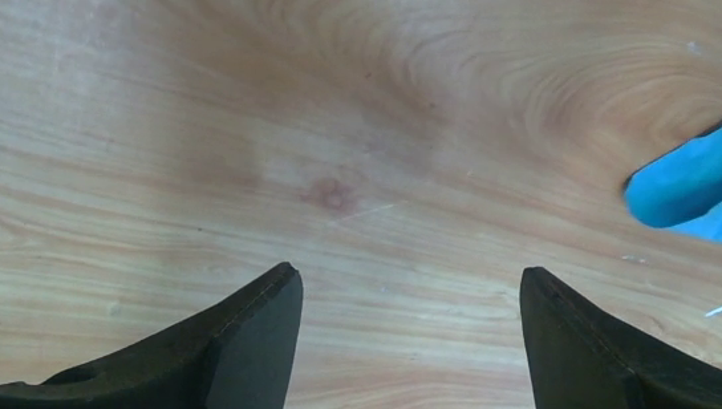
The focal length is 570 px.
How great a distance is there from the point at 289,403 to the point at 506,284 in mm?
96

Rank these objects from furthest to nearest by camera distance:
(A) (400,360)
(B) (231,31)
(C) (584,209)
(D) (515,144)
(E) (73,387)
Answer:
1. (A) (400,360)
2. (C) (584,209)
3. (D) (515,144)
4. (B) (231,31)
5. (E) (73,387)

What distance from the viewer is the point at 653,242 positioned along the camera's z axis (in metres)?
0.222

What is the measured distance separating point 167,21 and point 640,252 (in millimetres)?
190

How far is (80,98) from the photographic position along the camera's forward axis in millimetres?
148

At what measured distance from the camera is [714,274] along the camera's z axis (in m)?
0.242

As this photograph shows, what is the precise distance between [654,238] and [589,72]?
0.284 ft

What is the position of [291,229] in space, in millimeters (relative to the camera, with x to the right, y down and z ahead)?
(-21, 8, 182)

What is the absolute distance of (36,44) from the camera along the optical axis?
5.48 inches

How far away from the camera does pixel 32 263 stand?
170 mm

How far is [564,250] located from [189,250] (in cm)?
13.4

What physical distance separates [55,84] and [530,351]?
13.2 cm

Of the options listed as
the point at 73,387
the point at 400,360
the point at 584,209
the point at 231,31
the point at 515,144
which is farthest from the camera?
the point at 400,360

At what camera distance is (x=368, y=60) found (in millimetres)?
157

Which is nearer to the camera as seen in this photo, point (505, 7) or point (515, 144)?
point (505, 7)

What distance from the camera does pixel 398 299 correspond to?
0.208 meters

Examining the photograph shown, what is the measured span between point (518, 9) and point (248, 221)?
10.0 cm

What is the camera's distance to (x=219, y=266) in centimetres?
18.4

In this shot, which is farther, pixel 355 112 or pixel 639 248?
pixel 639 248

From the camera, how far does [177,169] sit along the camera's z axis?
164 mm

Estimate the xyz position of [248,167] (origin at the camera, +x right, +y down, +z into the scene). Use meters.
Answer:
(-0.032, -0.010, 0.168)

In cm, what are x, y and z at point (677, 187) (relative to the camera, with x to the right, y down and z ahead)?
(12.0, -0.6, 20.7)

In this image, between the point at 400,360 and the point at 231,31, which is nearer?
the point at 231,31
